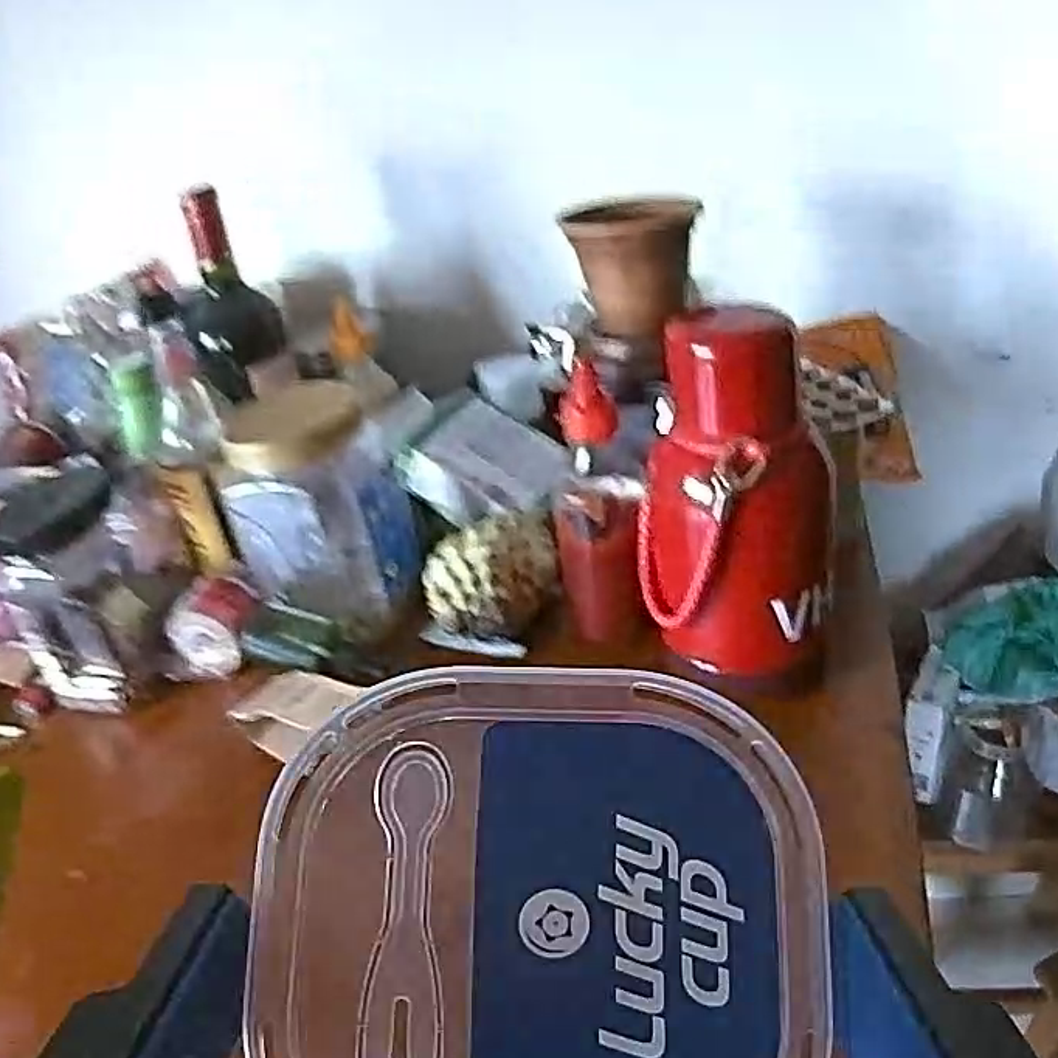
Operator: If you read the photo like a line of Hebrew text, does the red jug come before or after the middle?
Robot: before
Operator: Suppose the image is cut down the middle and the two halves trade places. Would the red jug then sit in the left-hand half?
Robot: yes
